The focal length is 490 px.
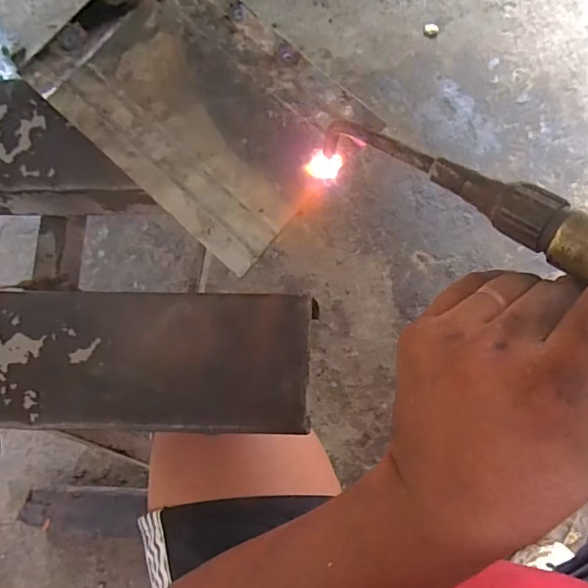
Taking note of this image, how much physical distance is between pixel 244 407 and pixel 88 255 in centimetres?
70.6

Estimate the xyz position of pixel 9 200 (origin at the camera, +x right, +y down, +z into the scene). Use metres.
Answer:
(-0.225, -0.074, 0.420)

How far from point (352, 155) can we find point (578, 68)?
438 millimetres

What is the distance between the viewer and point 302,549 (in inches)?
8.81

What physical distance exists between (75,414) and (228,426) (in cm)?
10.7

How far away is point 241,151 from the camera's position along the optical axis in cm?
37.6

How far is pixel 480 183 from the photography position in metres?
0.225

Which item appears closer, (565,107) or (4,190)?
(4,190)

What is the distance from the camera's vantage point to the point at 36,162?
0.404 m

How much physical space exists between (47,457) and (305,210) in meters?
0.608

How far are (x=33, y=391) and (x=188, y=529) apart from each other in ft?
0.538

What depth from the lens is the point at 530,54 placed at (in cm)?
88.5

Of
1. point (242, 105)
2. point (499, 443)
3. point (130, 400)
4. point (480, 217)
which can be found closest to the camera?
point (499, 443)

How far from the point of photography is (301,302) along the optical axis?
1.138 ft

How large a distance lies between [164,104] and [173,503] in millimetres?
329

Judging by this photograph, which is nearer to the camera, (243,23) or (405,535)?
(405,535)

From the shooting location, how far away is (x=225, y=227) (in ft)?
1.184

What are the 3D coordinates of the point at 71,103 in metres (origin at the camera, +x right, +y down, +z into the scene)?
(-0.170, -0.146, 0.406)

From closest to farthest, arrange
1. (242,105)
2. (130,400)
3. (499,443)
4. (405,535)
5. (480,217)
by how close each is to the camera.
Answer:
(499,443) < (405,535) < (130,400) < (242,105) < (480,217)

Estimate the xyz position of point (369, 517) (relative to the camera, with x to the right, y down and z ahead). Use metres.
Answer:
(0.034, 0.101, 0.213)

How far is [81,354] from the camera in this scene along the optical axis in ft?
1.181

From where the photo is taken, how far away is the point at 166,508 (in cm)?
42.6

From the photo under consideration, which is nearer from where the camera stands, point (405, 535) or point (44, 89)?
point (405, 535)
